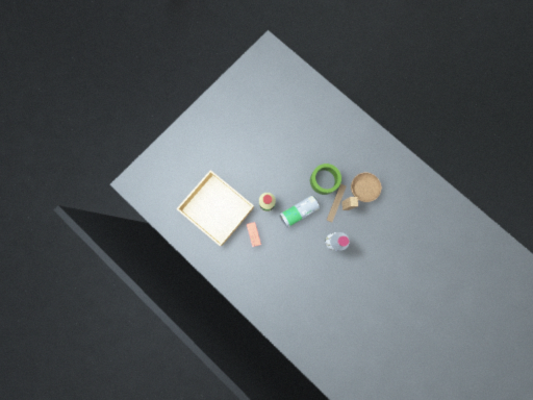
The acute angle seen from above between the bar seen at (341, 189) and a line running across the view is 67°.
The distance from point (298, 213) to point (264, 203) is 12 cm.
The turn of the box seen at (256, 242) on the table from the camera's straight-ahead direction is 17°.
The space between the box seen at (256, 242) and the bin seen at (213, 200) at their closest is 2 cm.
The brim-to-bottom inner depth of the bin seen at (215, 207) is 5 cm.
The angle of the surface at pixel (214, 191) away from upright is 90°.
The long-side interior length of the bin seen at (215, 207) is 18 cm.
